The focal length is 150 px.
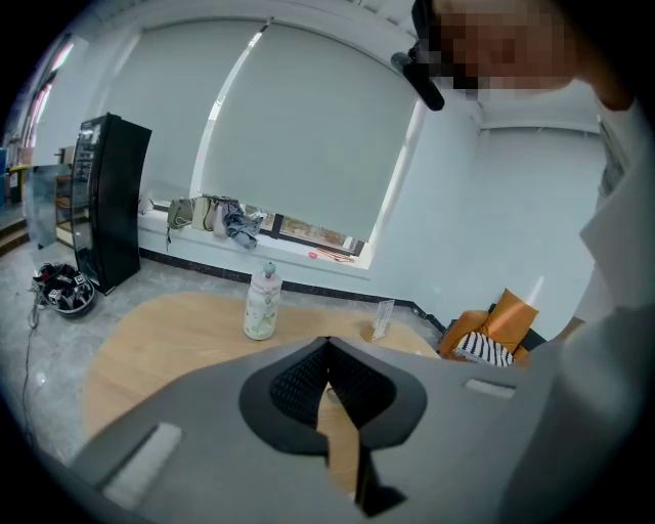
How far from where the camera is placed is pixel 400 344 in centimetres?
48.5

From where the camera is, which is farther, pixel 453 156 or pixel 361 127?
pixel 453 156

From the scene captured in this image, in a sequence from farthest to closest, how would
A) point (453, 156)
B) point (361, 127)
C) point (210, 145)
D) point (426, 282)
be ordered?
point (426, 282) > point (453, 156) > point (361, 127) > point (210, 145)

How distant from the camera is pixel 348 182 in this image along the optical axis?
1306 mm

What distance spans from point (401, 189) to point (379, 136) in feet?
1.837

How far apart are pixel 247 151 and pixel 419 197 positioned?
1.622 m

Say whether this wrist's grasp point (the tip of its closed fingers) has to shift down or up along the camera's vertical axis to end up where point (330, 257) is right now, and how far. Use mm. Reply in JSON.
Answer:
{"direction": "up", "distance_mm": 87}

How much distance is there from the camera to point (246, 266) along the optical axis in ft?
3.927

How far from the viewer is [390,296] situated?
175.4 cm

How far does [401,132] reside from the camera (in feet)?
3.898

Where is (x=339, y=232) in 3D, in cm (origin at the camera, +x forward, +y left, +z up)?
(147.4, -12.3, 27.3)

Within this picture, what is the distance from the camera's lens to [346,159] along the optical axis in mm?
1220

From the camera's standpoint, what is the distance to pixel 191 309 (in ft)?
1.082

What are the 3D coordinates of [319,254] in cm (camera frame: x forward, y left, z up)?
(142.6, 6.3, 6.2)

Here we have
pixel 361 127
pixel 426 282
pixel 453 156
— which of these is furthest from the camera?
pixel 426 282

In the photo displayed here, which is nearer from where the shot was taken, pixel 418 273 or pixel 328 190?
pixel 328 190

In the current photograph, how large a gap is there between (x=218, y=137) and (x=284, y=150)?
0.589 m

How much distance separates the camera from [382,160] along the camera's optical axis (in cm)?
127.4

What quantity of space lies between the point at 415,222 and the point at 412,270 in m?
0.576

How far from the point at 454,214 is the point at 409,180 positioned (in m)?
0.846

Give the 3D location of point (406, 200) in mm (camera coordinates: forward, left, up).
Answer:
(1315, -763, 581)

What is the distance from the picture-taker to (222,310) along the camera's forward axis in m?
0.378

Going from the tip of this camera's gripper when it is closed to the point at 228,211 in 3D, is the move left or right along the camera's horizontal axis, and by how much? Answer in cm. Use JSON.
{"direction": "left", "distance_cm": 69.3}

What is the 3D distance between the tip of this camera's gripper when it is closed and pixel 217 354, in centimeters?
32.4

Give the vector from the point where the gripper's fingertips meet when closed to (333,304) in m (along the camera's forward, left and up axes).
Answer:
(1.334, -0.054, -0.365)

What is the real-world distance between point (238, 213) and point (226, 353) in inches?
40.40

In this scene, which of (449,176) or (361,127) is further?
(449,176)
